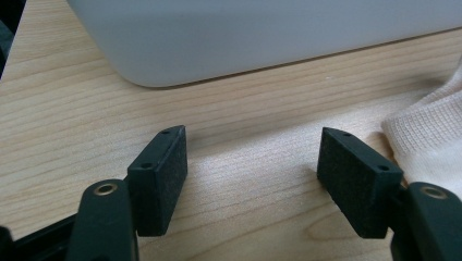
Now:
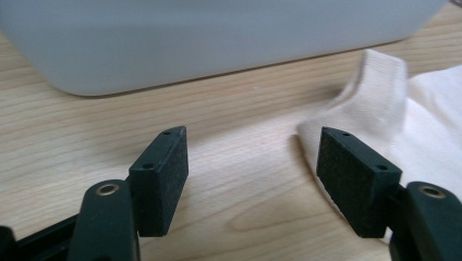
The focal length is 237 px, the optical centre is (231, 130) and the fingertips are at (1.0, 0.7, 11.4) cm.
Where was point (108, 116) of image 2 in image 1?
[174, 108]
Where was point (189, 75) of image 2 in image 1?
[251, 66]
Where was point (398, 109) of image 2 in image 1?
out of view
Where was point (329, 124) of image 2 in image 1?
[431, 120]
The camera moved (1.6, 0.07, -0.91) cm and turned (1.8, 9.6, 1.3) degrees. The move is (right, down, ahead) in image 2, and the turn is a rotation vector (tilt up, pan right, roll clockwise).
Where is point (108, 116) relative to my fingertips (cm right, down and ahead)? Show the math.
Match in image 1: (174, 108)
Lens distortion: small
With the camera's turn undone = (174, 108) rotated by (-1.8, -9.6, -1.3) degrees = (130, 116)
Shift in x = 130 - 108 = 22 px
Pixels from centre = 130 - 231 = -101 px
Depth = (focal length * move right - pixels from centre * move ahead) / shift = (237 * 1.6 - (-101) * (-0.91)) / 22 = (379.2 - 91.91) / 22 = 287.29 / 22 = 13.1 cm
Right of the camera = (x - centre x) * depth / focal length = (108 - 231) * 13.1 / 237 = -6.8 cm
Down from the camera = (y - centre y) * depth / focal length = (116 - 130) * 13.1 / 237 = -0.8 cm
Offset = (right, down, depth) - fingertips = (-6.8, -0.8, 13.1) - (1.0, 0.7, 11.4) = (-7.8, -1.5, 1.7) cm
Between the fingers? no
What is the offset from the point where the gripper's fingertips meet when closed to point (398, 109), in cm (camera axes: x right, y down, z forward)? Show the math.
Match in image 1: out of view, so can't triangulate
Estimated depth ≈ 12.6 cm
Right of the camera = (x - centre x) * depth / focal length = (398 - 231) * 12.6 / 237 = 8.9 cm
Down from the camera = (y - centre y) * depth / focal length = (109 - 130) * 12.6 / 237 = -1.1 cm
Offset = (right, down, depth) - fingertips = (8.9, -1.1, 12.6) - (1.0, 0.7, 11.4) = (7.9, -1.8, 1.2) cm
Between the fingers? no
